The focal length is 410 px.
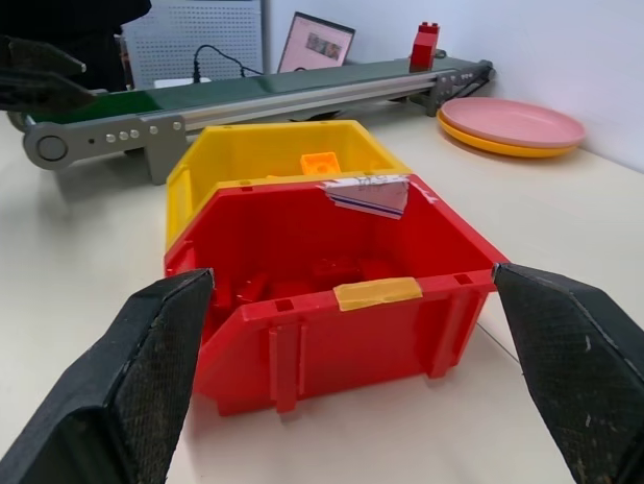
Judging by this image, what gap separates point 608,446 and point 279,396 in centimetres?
15.3

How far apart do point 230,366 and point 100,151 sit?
0.284m

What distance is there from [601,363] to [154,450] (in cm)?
7.3

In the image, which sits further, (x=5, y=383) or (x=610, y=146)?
(x=610, y=146)

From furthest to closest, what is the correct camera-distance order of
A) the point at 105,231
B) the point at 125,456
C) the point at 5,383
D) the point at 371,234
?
the point at 105,231 → the point at 371,234 → the point at 5,383 → the point at 125,456

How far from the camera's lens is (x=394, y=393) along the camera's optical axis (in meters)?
0.232

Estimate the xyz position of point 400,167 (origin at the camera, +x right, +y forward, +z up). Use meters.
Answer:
(0.057, 0.299, 0.054)

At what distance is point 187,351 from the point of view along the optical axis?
82mm

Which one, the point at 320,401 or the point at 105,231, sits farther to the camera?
the point at 105,231

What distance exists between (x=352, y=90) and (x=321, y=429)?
0.450 m

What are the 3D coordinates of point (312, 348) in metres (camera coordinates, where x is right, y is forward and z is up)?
(-0.005, 0.192, -0.050)

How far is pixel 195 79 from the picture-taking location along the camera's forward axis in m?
0.630

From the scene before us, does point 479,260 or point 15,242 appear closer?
point 479,260

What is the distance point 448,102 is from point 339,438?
1.810 ft

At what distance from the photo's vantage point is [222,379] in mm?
191

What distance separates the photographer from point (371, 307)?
0.181m

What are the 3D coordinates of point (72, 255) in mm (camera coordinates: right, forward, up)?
(-199, 322, -10)

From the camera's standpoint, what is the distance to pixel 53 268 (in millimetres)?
306

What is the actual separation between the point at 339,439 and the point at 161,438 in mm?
159

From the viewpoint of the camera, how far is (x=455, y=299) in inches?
7.76

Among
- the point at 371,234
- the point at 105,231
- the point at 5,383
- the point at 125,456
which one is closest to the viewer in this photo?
the point at 125,456

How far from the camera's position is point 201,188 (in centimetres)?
36.6

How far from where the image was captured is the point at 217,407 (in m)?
0.206
